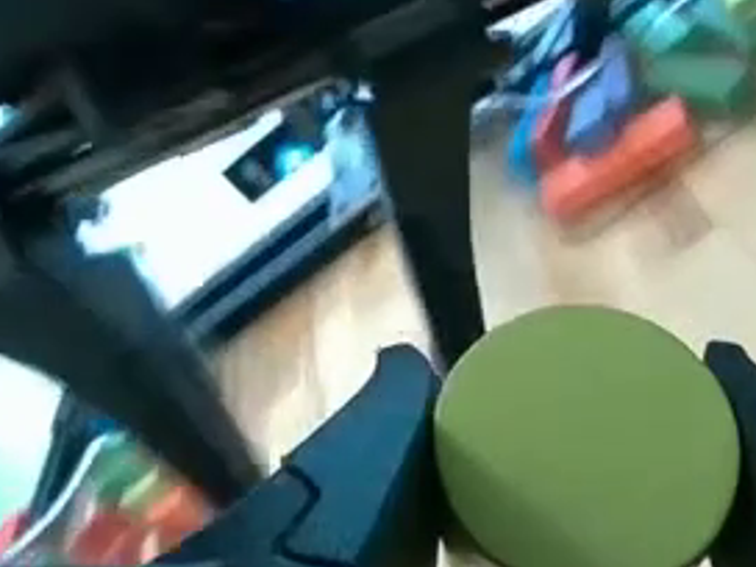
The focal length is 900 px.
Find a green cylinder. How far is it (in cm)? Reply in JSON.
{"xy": [585, 423], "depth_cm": 8.8}
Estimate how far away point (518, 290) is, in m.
0.488
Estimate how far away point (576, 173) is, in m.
0.492
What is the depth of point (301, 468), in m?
0.073
